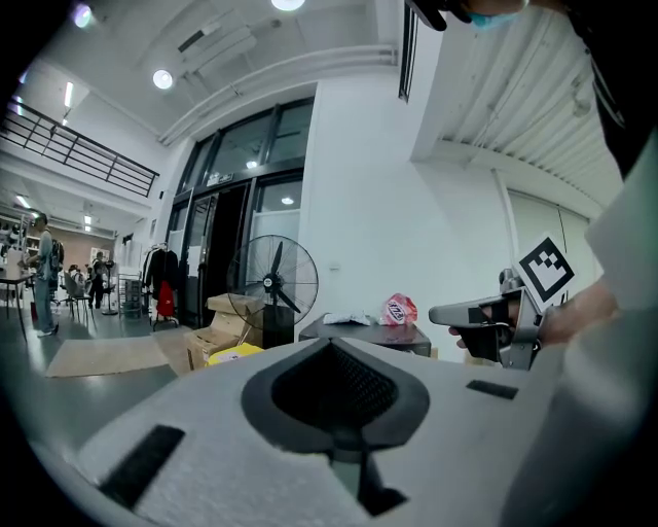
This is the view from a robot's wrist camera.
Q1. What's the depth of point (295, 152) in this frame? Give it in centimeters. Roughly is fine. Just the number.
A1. 219

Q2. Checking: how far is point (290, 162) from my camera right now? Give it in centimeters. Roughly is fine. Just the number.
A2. 197

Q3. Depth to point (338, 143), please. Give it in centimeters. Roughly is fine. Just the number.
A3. 159

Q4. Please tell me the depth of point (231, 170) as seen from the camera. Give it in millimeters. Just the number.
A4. 2409

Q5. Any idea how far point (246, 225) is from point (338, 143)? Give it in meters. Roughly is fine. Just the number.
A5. 1.64

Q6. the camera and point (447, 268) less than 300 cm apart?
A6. yes

